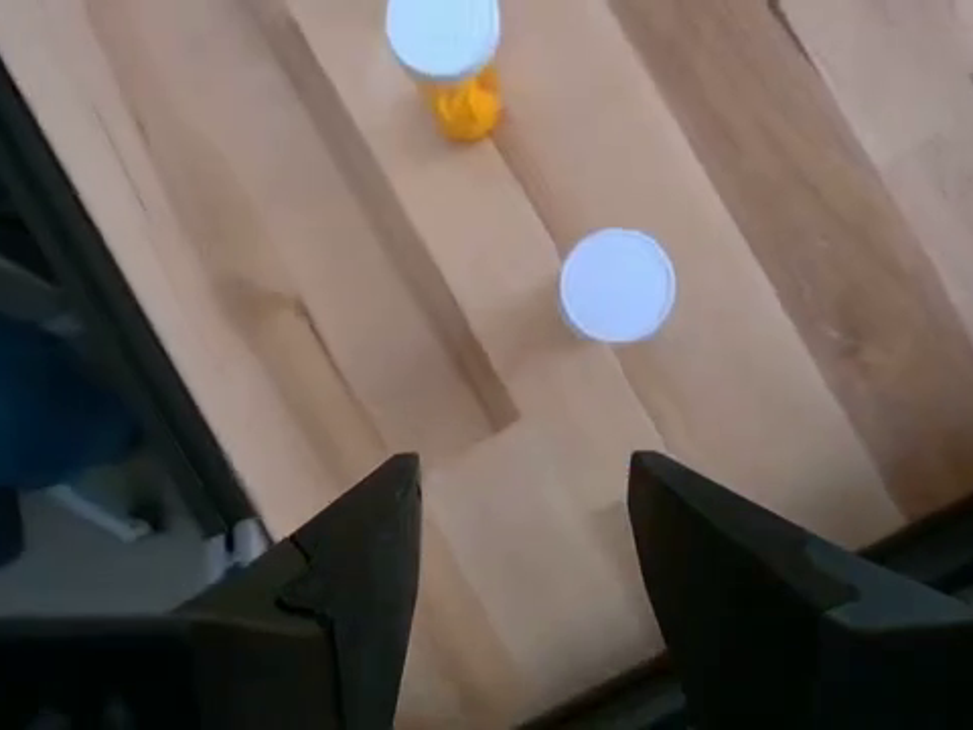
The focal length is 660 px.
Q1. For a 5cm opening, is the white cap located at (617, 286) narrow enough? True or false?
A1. true

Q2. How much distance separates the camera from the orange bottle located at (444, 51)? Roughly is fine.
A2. 15cm

